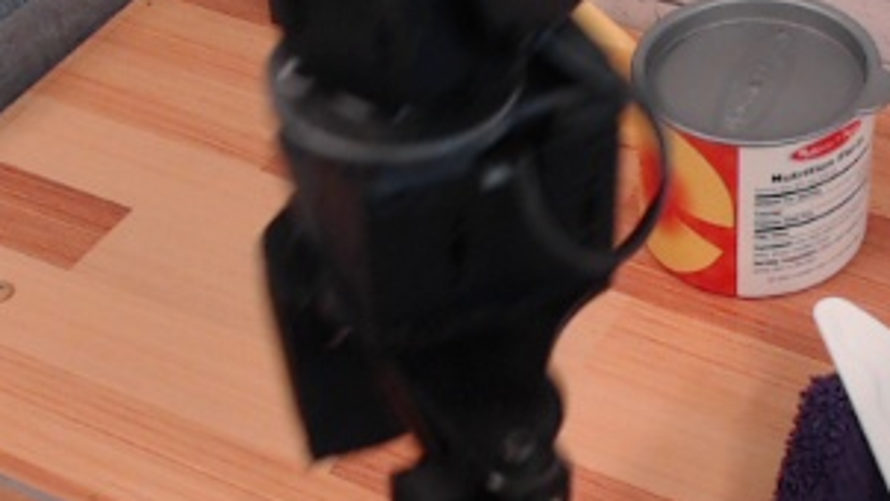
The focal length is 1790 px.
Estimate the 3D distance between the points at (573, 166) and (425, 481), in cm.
5.8
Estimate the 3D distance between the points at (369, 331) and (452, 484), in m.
0.03
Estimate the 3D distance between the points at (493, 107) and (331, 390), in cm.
10.4
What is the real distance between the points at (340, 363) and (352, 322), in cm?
5.3
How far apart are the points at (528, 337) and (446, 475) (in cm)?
2.7
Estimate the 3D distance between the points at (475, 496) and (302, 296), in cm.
6.6
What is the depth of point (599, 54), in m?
0.29
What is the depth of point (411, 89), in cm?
26.7
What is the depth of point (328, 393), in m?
0.36
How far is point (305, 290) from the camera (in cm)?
34.1
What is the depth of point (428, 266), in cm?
29.6
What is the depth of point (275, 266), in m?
0.34
